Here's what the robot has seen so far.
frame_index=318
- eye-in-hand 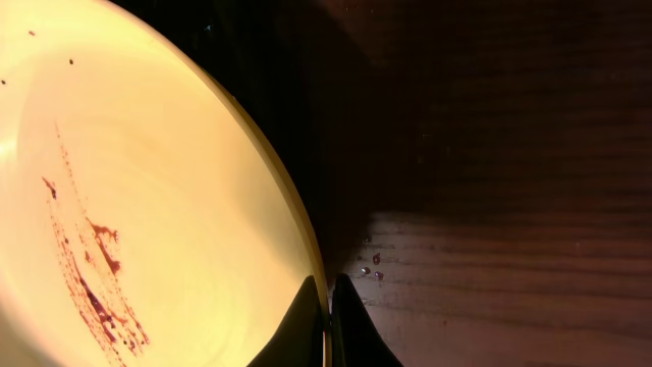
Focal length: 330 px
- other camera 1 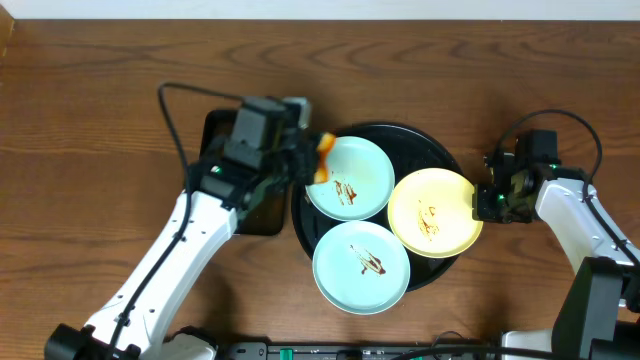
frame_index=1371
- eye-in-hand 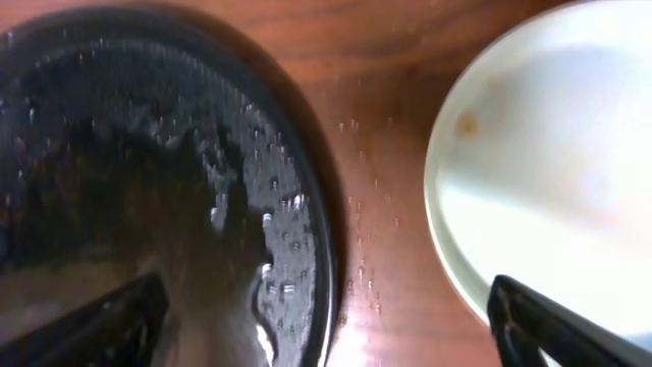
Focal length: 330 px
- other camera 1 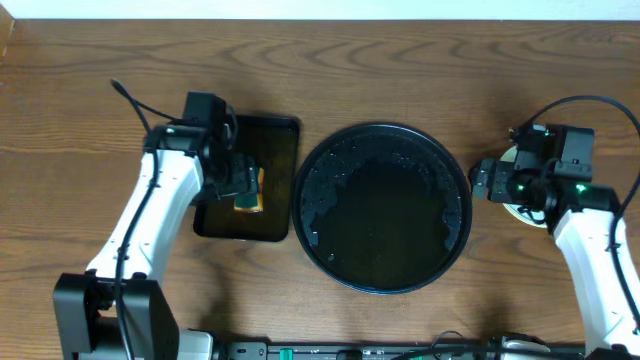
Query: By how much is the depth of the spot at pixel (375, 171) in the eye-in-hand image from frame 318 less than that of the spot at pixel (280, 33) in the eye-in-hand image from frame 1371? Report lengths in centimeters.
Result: 10.9
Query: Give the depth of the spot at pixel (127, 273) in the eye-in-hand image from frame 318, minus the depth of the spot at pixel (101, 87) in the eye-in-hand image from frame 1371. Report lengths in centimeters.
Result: -11.7
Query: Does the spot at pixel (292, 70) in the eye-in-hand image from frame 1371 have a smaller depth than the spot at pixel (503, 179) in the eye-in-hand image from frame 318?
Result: No.
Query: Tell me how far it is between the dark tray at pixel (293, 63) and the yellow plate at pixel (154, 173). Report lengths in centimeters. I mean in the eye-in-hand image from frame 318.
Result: 5.9
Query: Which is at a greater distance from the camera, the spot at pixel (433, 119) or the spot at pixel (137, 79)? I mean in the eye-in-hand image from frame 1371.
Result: spot at pixel (137, 79)
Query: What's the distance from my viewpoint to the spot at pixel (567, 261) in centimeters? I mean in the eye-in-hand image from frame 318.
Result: 11.0
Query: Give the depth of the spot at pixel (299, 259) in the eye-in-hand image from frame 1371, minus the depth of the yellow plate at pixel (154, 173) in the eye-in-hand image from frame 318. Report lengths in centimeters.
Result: 10.2
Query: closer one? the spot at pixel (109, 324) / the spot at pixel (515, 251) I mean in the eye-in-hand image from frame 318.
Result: spot at pixel (515, 251)
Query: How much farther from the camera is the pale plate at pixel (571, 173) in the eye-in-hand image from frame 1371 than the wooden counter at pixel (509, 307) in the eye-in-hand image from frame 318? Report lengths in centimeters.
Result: 6.4
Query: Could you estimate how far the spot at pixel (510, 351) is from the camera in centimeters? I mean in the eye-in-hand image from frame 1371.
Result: 8.5
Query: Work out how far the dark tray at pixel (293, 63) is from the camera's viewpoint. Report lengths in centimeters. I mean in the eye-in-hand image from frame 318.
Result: 10.6
